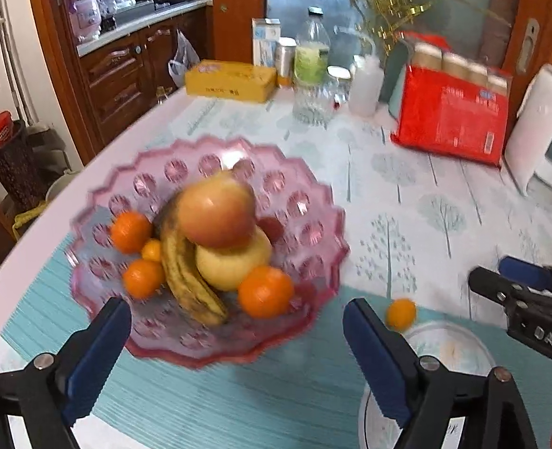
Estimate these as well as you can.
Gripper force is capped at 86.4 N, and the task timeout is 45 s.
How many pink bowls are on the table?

There is one pink bowl.

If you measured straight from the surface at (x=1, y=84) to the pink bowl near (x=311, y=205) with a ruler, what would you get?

145.0 cm or so.

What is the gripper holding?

Nothing that can be seen

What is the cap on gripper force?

86.4 N

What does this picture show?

A pink bowl of fruit sits on a table with a small orange fruit and a white plate nearby, while black gripper parts reach in from the edges.

